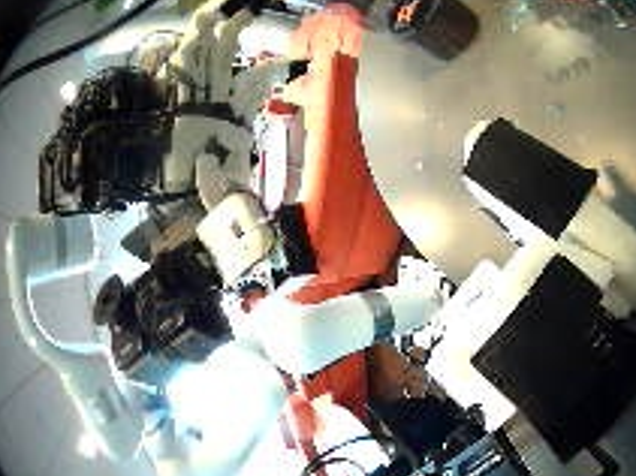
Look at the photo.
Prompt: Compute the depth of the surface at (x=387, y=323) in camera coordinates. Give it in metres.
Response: Approximately 0.340 metres.

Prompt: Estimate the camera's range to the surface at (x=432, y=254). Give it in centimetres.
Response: 33.0 centimetres, roughly.

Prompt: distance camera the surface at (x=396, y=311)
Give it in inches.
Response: It's roughly 13.8 inches from the lens.

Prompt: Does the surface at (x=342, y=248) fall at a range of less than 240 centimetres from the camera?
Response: yes

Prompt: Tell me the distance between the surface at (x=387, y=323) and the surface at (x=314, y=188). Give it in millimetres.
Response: I'd say 812 millimetres.

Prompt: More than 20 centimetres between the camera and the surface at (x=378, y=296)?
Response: yes

